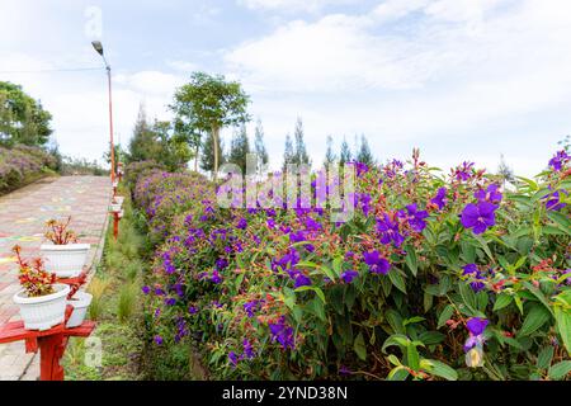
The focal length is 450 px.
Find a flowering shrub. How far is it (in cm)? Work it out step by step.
Position in the image: (34, 275)
Edge pixels: (13, 248), (47, 293)
Size in the image = sqrt((47 - 13)^2 + (293 - 248)^2) = 56 px
Real size: about 27.7 cm
Depth = focal length * real size / size in the image = 450 * 27.7 / 56 = 222.6 cm
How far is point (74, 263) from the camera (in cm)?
248.4
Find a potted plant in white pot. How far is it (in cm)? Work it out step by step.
Position in the image: (39, 294)
Edge pixels: (17, 245), (50, 327)
Size in the image = sqrt((50 - 17)^2 + (327 - 245)^2) = 88 px
Real size: about 43.0 cm
Depth = focal length * real size / size in the image = 450 * 43.0 / 88 = 219.9 cm
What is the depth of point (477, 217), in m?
1.492
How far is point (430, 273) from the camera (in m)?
1.663
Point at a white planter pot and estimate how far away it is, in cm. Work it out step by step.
Position in the image: (43, 308)
Edge pixels: (20, 315), (66, 301)
Size in the image = sqrt((66 - 20)^2 + (315 - 301)^2) = 48 px
Real size: about 23.0 cm
Depth = focal length * real size / size in the image = 450 * 23.0 / 48 = 215.6 cm
